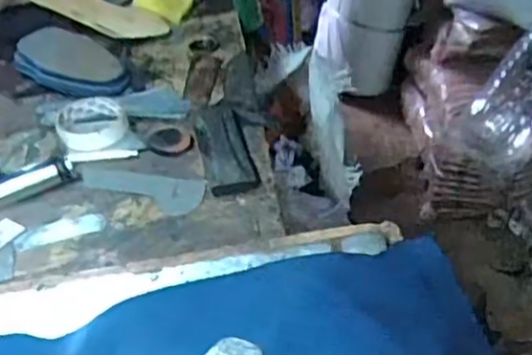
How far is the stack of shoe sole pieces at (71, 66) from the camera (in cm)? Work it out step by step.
Edge pixels: (16, 47), (129, 81)
Physical size ≈ 16.8 cm
Size in the image = sqrt((129 - 16)^2 + (81 - 47)^2) = 118 px
Focal length ≈ 680 px
Depth = focal length * physical size / size in the image = 680 * 16.8 / 118 = 96.8 cm
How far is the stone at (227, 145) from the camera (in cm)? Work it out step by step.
Edge pixels: (207, 106), (239, 193)
Physical size ≈ 11.1 cm
Size in the image = sqrt((239 - 207)^2 + (193 - 106)^2) = 93 px
Depth = focal length * physical size / size in the image = 680 * 11.1 / 93 = 81.2 cm
